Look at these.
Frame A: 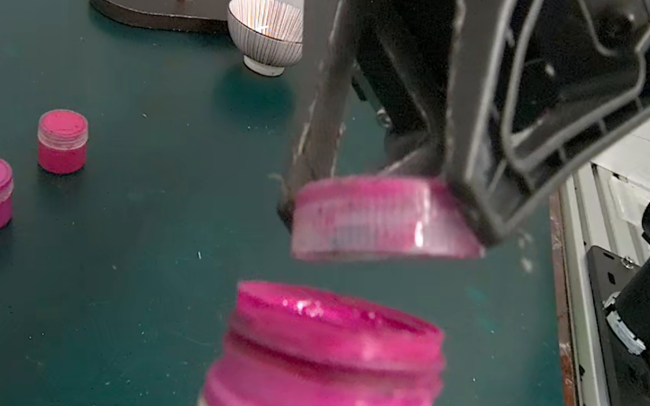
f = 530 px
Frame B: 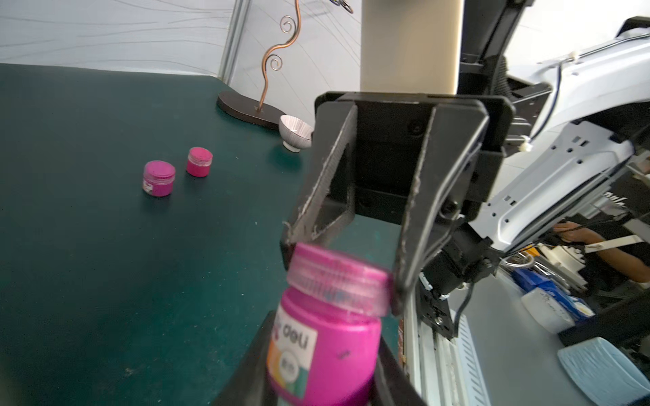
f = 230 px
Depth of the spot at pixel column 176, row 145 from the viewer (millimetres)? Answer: about 399 millimeters
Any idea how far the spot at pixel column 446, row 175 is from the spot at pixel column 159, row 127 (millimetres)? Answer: about 481 millimeters
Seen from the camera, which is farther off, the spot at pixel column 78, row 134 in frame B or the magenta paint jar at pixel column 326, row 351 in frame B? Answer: the spot at pixel column 78, row 134 in frame B
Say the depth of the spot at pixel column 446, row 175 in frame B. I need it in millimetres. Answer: about 80 millimeters
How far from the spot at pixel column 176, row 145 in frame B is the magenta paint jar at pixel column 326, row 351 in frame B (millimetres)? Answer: about 441 millimeters
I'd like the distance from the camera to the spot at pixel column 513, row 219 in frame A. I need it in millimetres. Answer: about 94 millimeters
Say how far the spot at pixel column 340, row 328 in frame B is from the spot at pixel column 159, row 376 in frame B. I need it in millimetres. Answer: about 211 millimeters
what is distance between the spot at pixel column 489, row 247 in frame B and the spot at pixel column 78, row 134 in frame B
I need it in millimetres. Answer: about 638 millimeters
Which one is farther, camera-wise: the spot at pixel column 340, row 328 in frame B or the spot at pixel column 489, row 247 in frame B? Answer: the spot at pixel column 489, row 247 in frame B
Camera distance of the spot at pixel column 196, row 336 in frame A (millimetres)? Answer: about 326 millimeters
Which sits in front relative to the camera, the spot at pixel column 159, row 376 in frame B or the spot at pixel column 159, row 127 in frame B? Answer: the spot at pixel column 159, row 376 in frame B
